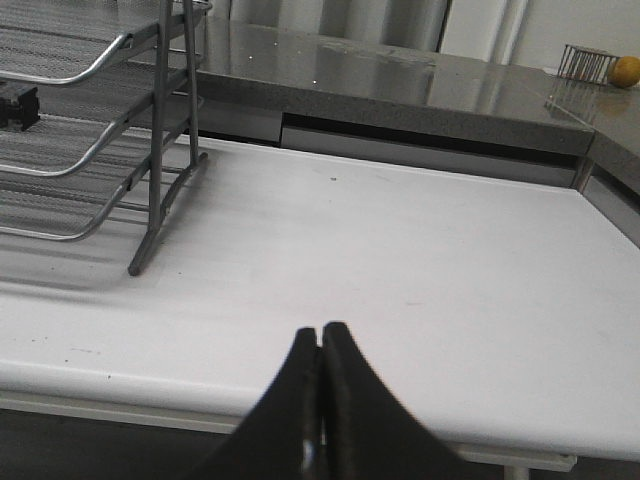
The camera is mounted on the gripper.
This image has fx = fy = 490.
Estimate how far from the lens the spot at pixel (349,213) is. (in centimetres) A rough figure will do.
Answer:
~59 centimetres
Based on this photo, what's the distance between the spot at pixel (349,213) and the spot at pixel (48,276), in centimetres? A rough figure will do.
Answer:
~32 centimetres
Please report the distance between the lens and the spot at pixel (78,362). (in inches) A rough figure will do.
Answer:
~13 inches
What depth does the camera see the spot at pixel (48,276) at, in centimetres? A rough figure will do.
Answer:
~41 centimetres
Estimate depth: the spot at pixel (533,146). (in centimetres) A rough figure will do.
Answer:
~72 centimetres
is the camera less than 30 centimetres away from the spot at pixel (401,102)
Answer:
No
